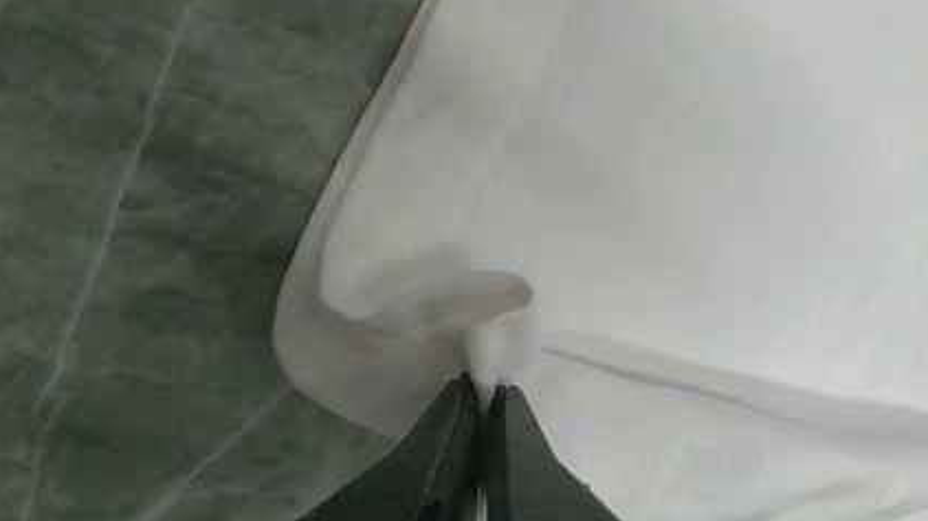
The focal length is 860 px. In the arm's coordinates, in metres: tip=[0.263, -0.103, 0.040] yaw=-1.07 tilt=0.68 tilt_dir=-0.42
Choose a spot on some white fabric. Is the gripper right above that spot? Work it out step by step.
White fabric: at (766, 97)
Going straight down, the gripper lands at: (411, 329)
Offset right in the picture ≈ 0.090 m
Offset up in the picture ≈ 0.035 m
Picture right, in the arm's axes = (cos(yaw), sin(yaw)) = (cos(-1.07), sin(-1.07)) = (0.480, -0.877)
Picture up, in the arm's axes = (-sin(yaw), cos(yaw)) = (0.877, 0.480)
Move = offset right × picture right + offset up × picture up = 0.090 × (0.480, -0.877) + 0.035 × (0.877, 0.480) = (0.074, -0.062) m
Target = tip + move = (0.263, -0.103) + (0.074, -0.062) = (0.337, -0.165) m
Length of the move = √(0.074² + (-0.062)²) = 0.097 m
Lined up (within 0.02 m)? 0.097 ≥ 0.02, so no
